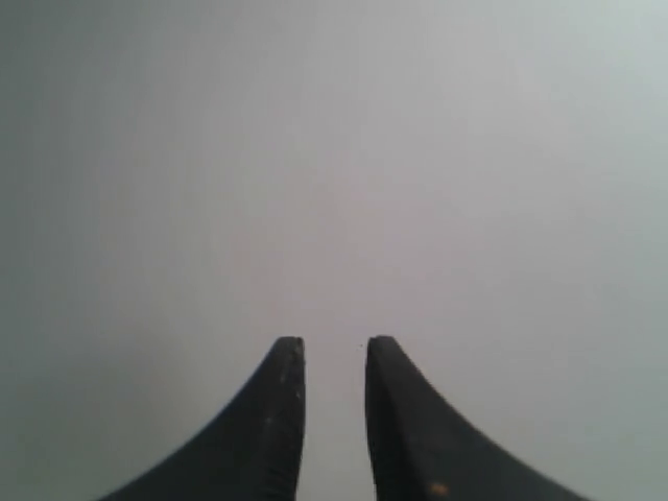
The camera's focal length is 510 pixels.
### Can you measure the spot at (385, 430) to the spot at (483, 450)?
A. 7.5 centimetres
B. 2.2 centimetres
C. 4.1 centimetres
B. 2.2 centimetres

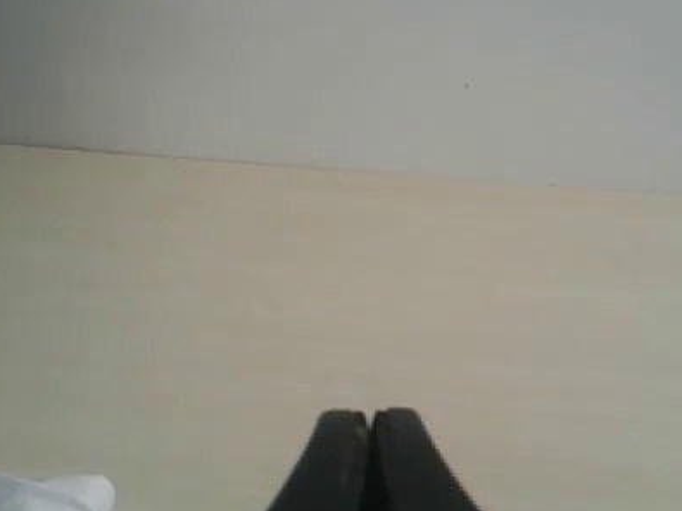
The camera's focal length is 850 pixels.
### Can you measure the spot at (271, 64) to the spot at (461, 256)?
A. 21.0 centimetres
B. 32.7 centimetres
A. 21.0 centimetres

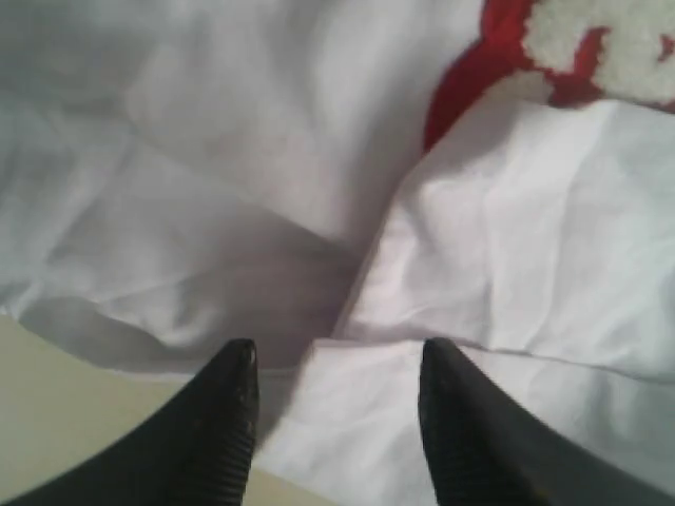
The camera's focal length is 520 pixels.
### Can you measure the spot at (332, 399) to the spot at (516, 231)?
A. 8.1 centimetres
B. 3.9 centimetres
A. 8.1 centimetres

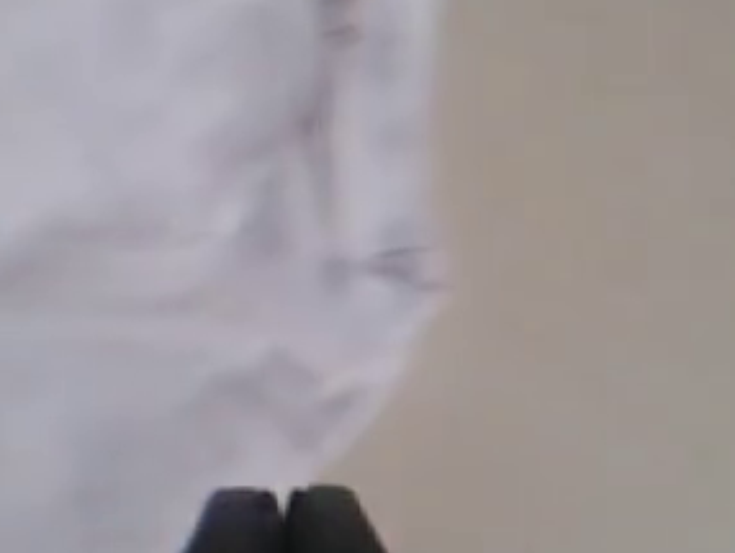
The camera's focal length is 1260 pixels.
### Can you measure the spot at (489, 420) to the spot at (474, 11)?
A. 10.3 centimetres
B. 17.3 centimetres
A. 10.3 centimetres

